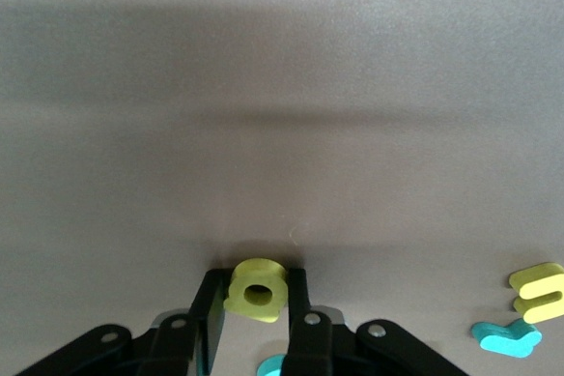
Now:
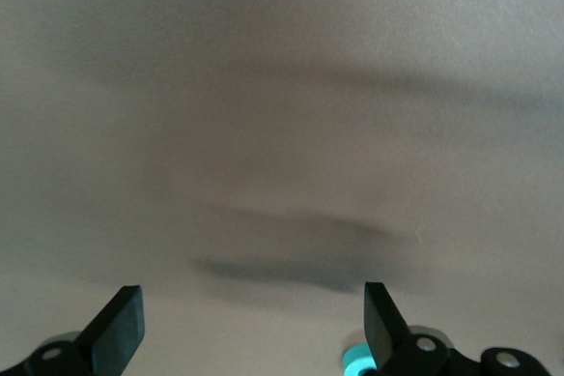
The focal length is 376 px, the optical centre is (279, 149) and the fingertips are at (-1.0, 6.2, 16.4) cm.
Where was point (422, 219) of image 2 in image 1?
[293, 221]
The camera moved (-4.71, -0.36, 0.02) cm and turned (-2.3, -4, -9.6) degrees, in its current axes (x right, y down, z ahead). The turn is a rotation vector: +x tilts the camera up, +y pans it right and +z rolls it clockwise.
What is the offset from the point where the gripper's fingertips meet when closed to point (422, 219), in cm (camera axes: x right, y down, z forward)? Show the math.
Same point in image 1: (293, 221)
Lens distortion: small
Without the rotation = (293, 221) rotated by (2.3, 4, 9.6) degrees = (308, 209)
Parallax in x = 308 - 422 = -114 px
Pixels from centre = 308 - 279 = 29 px
Depth = (focal length × move right - pixels from centre × move ahead) / parallax = (376 × (-4.71) - 29 × 0.02) / (-114) = (-1770.96 - 0.58) / (-114) = -1771.54 / (-114) = 15.5 cm
Right of the camera = (x - centre x) × depth / focal length = (422 - 279) × 15.5 / 376 = 5.9 cm
Down from the camera = (y - centre y) × depth / focal length = (219 - 149) × 15.5 / 376 = 2.9 cm
Offset = (right, down, depth) - fingertips = (5.9, 2.9, 15.5) - (-1.0, 6.2, 16.4) = (6.9, -3.3, -0.9) cm
Between the fingers? no
